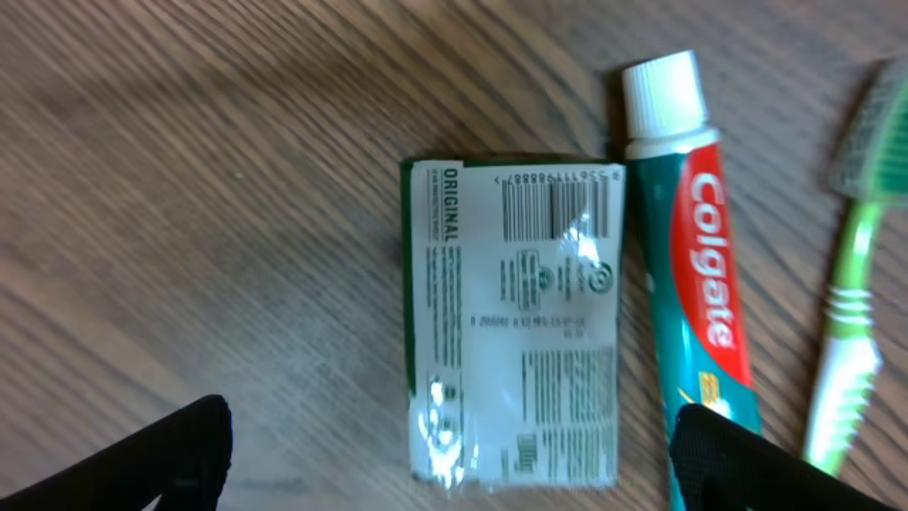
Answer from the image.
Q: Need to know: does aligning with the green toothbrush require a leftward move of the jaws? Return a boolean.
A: False
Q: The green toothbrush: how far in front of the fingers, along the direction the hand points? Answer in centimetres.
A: Counting only the direction the gripper points, the green toothbrush is ahead of the jaw tips by 4.5 centimeters.
